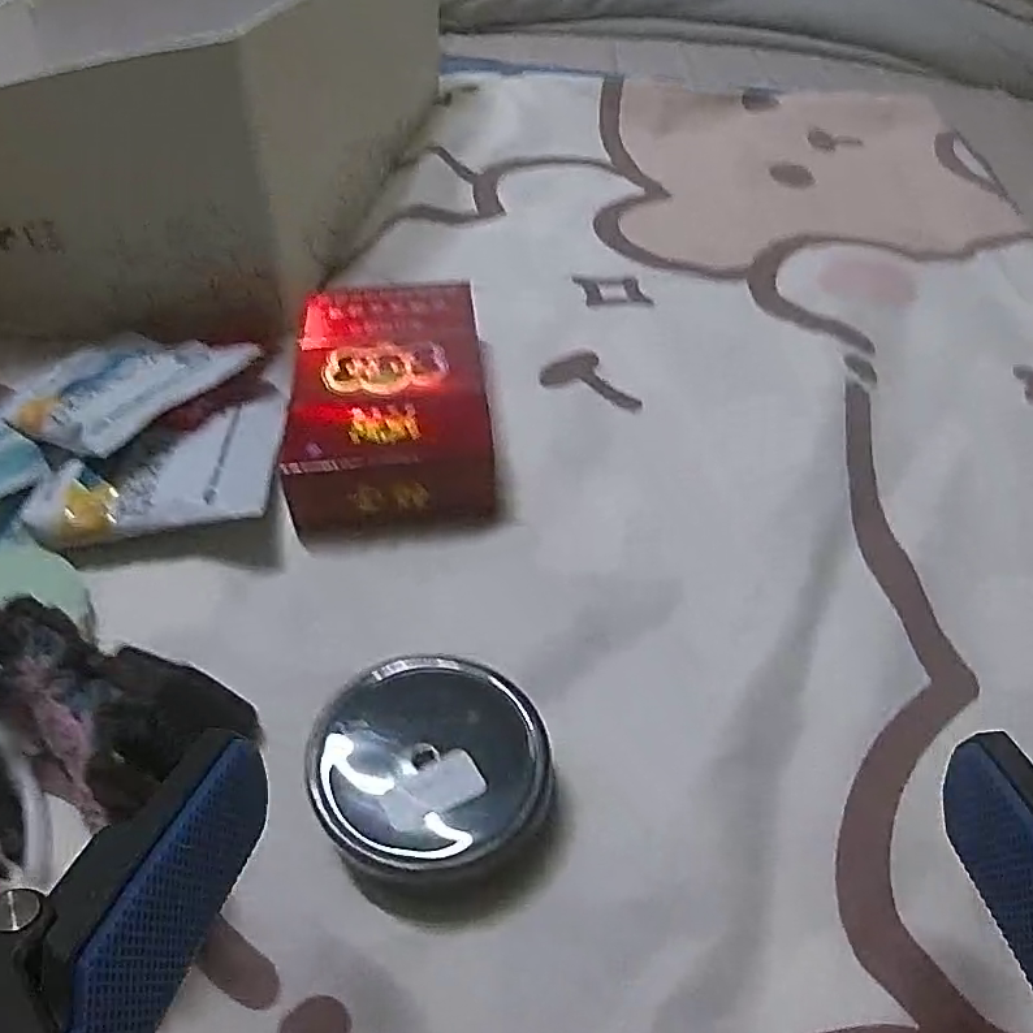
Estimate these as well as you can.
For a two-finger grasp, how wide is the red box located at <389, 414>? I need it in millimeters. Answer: 55 mm
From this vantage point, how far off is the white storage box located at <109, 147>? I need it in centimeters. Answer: 20.9 cm
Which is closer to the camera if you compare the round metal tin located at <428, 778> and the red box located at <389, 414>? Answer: the round metal tin
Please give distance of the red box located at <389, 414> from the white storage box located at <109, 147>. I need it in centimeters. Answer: 14.4 cm
